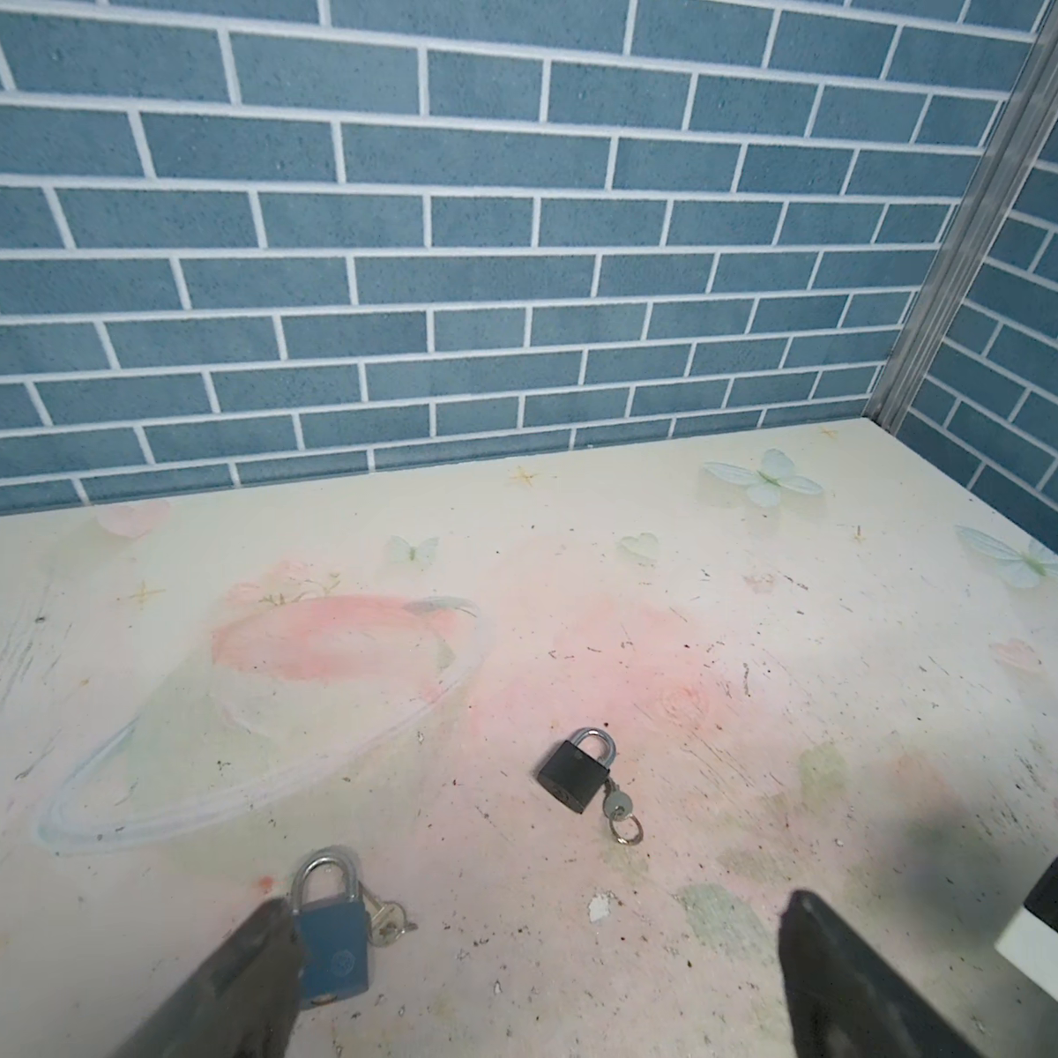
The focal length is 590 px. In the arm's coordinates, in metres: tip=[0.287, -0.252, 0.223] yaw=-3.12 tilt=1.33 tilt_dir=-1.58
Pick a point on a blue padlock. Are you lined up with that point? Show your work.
Blue padlock: pixel (330, 923)
Where the gripper would land, going straight down: below the image
Offset right in the image ~ -0.067 m
Offset up in the image ~ 0.074 m
Image right, in the arm's axes = (cos(yaw), sin(yaw)) = (cos(-3.12), sin(-3.12)) = (-1.000, -0.022)
Image up, in the arm's axes = (-sin(yaw), cos(yaw)) = (0.022, -1.000)
Move = offset right * image right + offset up * image up = -0.067 * (-1.000, -0.022) + 0.074 * (0.022, -1.000) = (0.069, -0.073) m
New position = tip + move = (0.287, -0.252) + (0.069, -0.073) = (0.356, -0.325) m
Distance to move = sqrt(0.069**2 + (-0.073)**2) = 0.100 m
Lined up (within 0.02 m)? 0.100 >= 0.02, so no
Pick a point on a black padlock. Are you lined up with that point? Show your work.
Black padlock: pixel (570, 773)
Where the gripper would land, going straight down: below the image
Offset right in the image ~ 0.050 m
Offset up in the image ~ 0.152 m
Image right, in the arm's axes = (cos(yaw), sin(yaw)) = (cos(-3.12), sin(-3.12)) = (-1.000, -0.022)
Image up, in the arm's axes = (-sin(yaw), cos(yaw)) = (0.022, -1.000)
Move = offset right * image right + offset up * image up = 0.050 * (-1.000, -0.022) + 0.152 * (0.022, -1.000) = (-0.047, -0.153) m
New position = tip + move = (0.287, -0.252) + (-0.047, -0.153) = (0.240, -0.405) m
Distance to move = sqrt((-0.047)**2 + (-0.153)**2) = 0.160 m
Lined up (within 0.02 m)? 0.160 >= 0.02, so no
